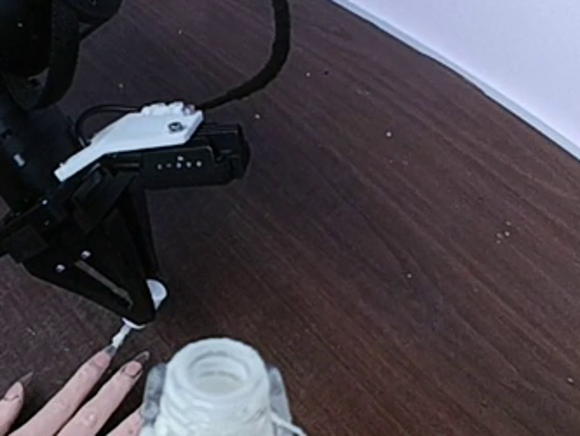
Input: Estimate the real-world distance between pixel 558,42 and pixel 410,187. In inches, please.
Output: 8.8 in
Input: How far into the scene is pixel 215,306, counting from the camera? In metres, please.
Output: 0.413 m
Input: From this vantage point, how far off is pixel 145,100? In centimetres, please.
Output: 55.1 cm
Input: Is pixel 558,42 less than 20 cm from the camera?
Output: no
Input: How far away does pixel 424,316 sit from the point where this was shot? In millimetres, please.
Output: 419 mm
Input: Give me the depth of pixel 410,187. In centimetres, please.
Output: 50.0 cm
